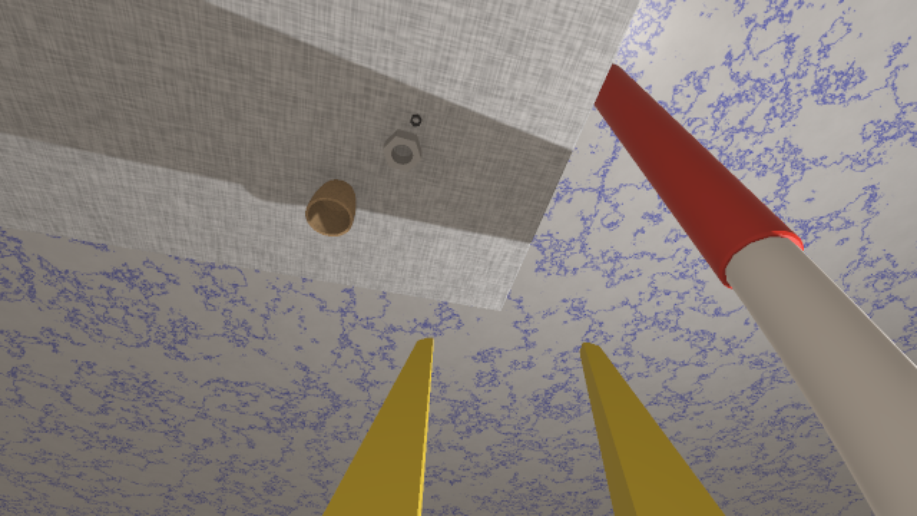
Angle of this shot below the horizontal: 51 deg
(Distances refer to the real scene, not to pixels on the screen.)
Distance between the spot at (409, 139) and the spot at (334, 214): 0.119 metres
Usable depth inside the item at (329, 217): 0.037 metres
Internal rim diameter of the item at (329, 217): 0.040 metres
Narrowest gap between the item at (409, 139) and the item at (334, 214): 0.049 metres
